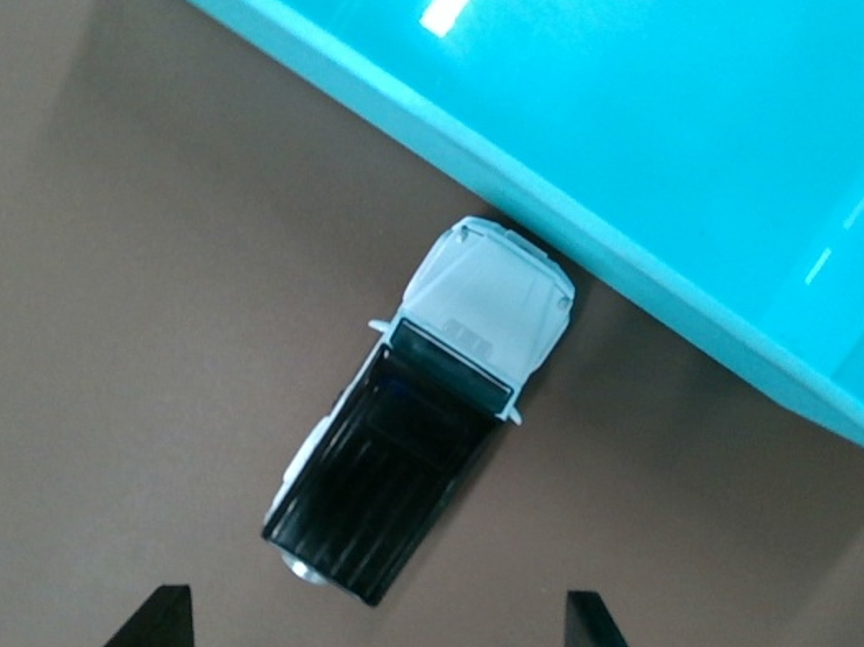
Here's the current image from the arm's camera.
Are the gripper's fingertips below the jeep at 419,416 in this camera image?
Yes.

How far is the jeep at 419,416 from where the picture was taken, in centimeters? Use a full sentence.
The jeep at 419,416 is at a depth of 19.1 centimetres.

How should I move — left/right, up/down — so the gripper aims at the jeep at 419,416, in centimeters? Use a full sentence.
Before approaching the jeep at 419,416, the arm must first move 0.9 centimetres right and 4.3 centimetres up.

